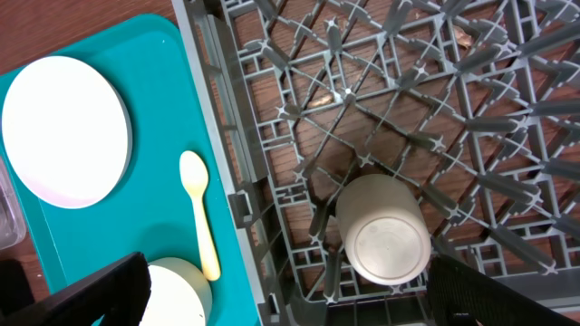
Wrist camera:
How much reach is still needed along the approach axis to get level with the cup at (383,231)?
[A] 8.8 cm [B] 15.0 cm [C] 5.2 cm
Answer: A
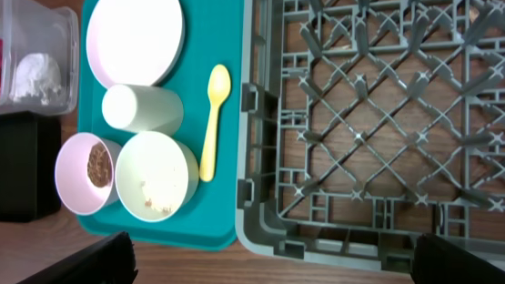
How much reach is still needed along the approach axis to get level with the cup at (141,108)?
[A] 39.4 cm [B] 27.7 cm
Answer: B
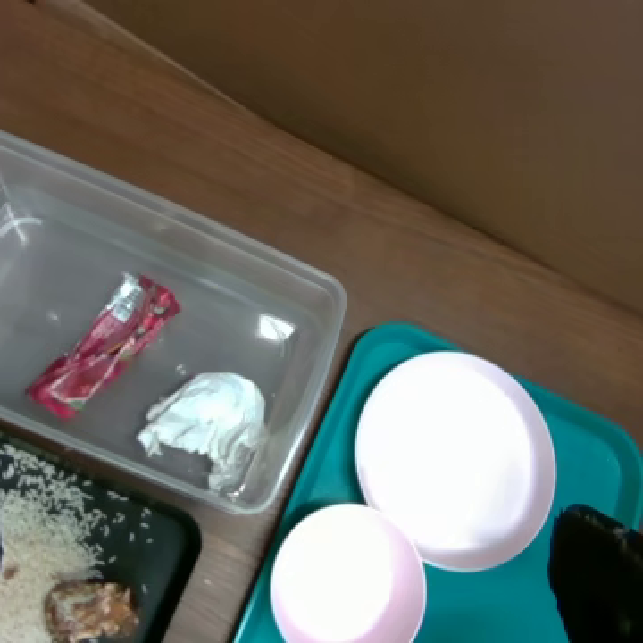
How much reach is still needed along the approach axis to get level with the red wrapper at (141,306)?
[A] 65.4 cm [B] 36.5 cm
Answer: B
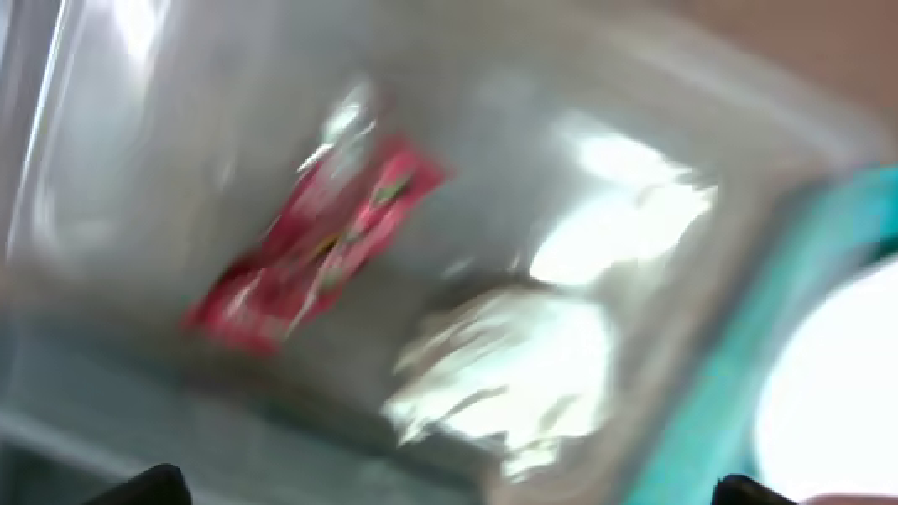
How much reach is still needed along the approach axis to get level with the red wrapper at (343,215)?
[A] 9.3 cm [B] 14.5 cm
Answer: B
